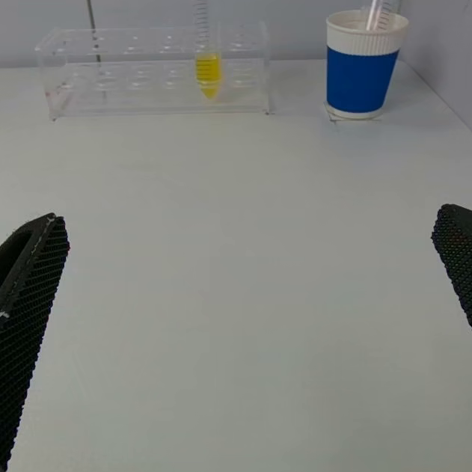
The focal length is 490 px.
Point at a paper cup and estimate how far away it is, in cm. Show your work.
Location: (360, 50)
Edge pixels: (367, 31), (367, 118)
Size in pixels = 118 − 31 = 87 px
True size ≈ 8.6 cm
Depth = focal length × true size ÷ size in pixels = 490 × 8.6 ÷ 87 = 48.4 cm
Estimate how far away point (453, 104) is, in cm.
51.0
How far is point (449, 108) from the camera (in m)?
0.516
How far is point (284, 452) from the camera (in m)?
0.219
